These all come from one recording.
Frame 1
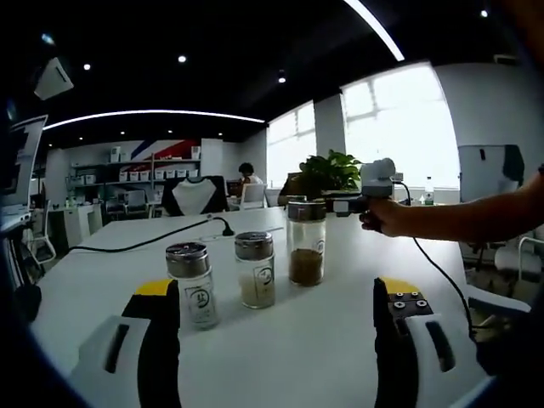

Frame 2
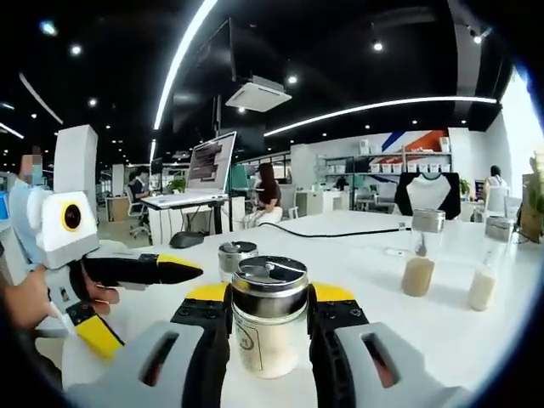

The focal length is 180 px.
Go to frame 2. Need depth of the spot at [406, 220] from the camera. 65.2 centimeters.
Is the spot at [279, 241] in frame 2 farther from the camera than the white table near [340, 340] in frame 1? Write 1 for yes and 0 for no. 1
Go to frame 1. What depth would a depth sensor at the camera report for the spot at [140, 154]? 382.1 centimeters.
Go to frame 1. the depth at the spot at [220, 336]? 13.5 centimeters.
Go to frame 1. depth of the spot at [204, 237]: 51.1 centimeters.
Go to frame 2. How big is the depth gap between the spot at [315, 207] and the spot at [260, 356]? 329.6 centimeters.
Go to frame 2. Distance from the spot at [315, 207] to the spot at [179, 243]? 316.7 centimeters.
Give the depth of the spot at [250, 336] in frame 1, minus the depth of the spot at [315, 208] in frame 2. -323.7 centimeters.
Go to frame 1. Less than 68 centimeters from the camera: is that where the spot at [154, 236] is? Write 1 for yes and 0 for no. 1
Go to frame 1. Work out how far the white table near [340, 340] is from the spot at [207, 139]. 560.1 centimeters.
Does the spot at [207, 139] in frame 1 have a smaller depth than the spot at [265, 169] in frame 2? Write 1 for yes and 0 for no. 0
